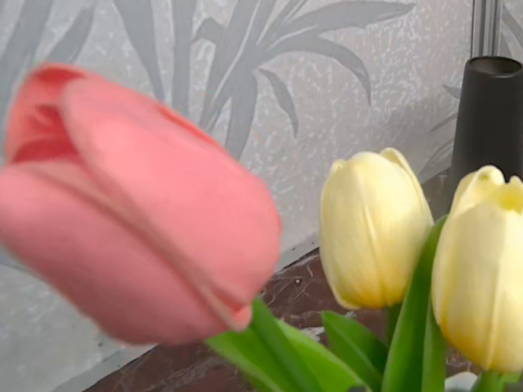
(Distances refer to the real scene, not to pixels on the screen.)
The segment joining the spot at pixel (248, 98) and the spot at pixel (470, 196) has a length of 48.7cm.
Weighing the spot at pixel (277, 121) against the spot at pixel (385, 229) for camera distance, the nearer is the spot at pixel (385, 229).
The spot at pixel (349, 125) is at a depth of 69.1cm.
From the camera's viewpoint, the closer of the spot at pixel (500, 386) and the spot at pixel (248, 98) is the spot at pixel (500, 386).
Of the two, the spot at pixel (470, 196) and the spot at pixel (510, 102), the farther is the spot at pixel (510, 102).
